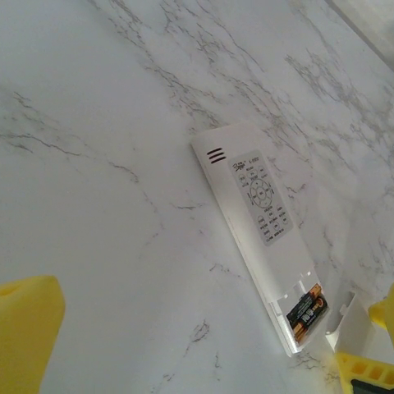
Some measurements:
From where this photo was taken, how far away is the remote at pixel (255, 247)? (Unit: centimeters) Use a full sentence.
The remote at pixel (255, 247) has a depth from the camera of 20 centimeters.
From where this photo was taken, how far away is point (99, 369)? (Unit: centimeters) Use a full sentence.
Point (99, 369) has a depth from the camera of 15 centimeters.
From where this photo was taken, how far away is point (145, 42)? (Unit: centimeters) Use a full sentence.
Point (145, 42) has a depth from the camera of 22 centimeters.
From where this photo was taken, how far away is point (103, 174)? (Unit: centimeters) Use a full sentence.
Point (103, 174) has a depth from the camera of 17 centimeters.
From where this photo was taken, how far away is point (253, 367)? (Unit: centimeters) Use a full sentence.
Point (253, 367) has a depth from the camera of 19 centimeters.
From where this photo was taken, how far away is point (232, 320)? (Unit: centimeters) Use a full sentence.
Point (232, 320) has a depth from the camera of 19 centimeters.
